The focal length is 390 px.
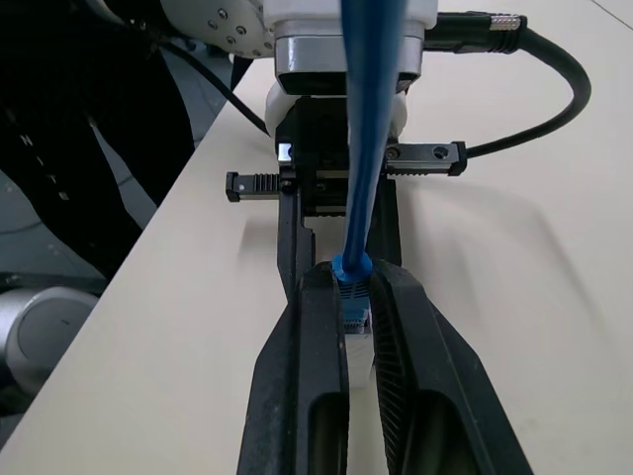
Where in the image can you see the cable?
(370,119)

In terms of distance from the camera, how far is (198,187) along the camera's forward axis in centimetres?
23.7

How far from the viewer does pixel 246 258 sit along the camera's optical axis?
19.6cm

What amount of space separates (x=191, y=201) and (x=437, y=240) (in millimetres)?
140

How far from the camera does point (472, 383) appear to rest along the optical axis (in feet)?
0.200

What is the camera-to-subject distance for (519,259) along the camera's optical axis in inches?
7.53

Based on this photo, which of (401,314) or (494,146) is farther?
(494,146)

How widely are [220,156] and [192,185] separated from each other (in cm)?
3.0

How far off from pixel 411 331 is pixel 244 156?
210 millimetres

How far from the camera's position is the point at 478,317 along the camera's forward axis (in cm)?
16.9

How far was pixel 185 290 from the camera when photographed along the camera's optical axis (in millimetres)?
184

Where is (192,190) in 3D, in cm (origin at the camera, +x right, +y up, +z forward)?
(-7.2, 2.9, 23.5)

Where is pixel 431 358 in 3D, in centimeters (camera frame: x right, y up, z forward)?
(1.9, -1.9, 6.3)

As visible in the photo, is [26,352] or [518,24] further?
[26,352]

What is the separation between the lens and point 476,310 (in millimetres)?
171

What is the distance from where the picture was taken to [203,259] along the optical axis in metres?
0.197

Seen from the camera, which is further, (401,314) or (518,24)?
(518,24)
